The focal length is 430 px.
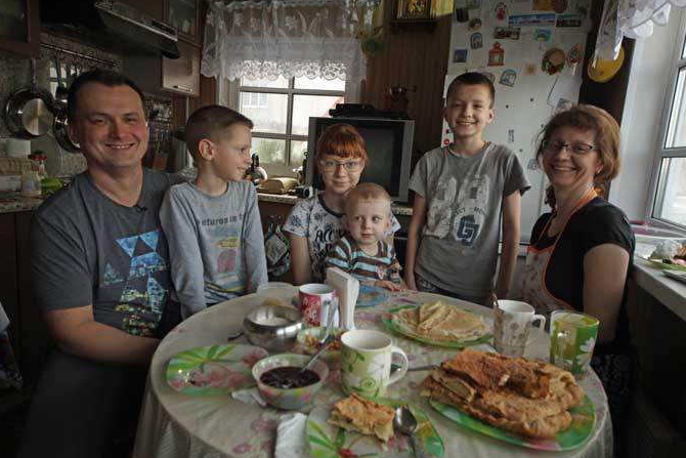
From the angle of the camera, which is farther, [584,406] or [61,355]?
[61,355]

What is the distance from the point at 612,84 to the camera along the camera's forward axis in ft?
8.31

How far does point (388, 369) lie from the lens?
0.73m

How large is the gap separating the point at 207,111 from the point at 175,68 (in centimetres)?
226

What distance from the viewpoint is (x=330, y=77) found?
3.55 metres

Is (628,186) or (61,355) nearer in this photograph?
(61,355)

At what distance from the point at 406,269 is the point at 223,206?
797 mm

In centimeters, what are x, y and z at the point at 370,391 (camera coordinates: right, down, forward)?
(5, 27, 72)

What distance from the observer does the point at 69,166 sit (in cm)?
299

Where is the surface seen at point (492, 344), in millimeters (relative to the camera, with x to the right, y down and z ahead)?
(335, 258, 964)

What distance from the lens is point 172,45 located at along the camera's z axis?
10.2 feet

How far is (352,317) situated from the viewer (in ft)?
3.44

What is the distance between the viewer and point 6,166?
244cm

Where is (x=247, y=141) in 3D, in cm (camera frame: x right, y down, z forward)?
(-34, -31, 153)

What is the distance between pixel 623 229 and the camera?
118cm

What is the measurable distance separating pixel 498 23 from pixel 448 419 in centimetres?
264

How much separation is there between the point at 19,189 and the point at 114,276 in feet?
5.78

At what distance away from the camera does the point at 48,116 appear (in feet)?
9.11

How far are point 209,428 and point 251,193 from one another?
3.37 feet

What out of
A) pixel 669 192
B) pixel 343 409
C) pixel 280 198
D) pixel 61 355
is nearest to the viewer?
pixel 343 409

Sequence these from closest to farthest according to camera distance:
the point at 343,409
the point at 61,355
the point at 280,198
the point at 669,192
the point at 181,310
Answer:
the point at 343,409 → the point at 61,355 → the point at 181,310 → the point at 669,192 → the point at 280,198

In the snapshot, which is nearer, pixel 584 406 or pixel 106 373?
pixel 584 406

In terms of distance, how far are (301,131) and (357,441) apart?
3556 mm
